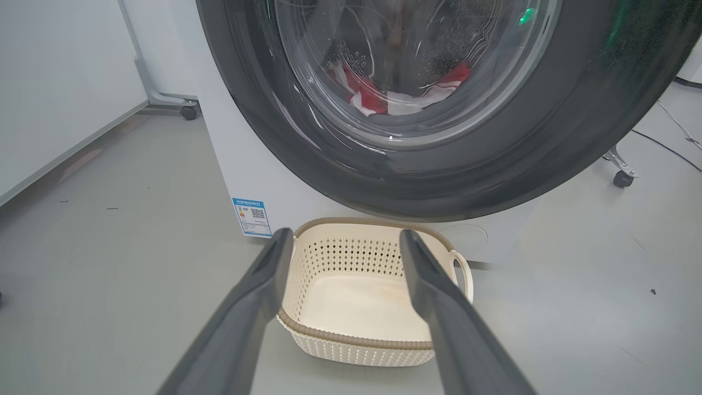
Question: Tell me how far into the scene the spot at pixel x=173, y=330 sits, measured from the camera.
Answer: I'd estimate 46.7 centimetres.

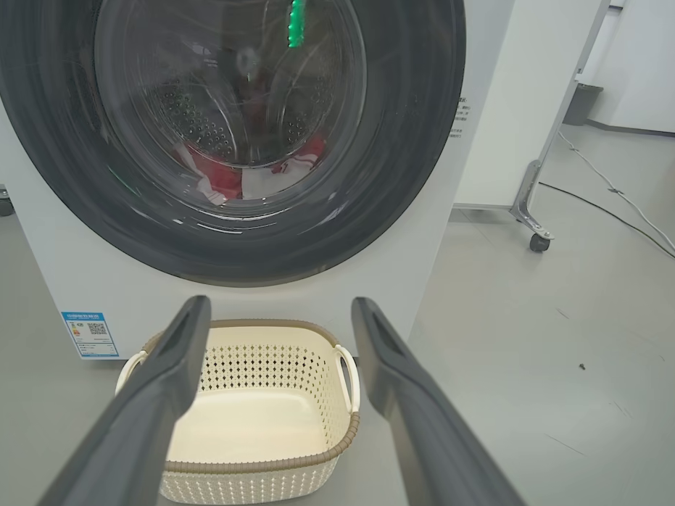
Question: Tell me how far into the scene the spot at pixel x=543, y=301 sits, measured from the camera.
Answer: I'd estimate 93.0 centimetres.

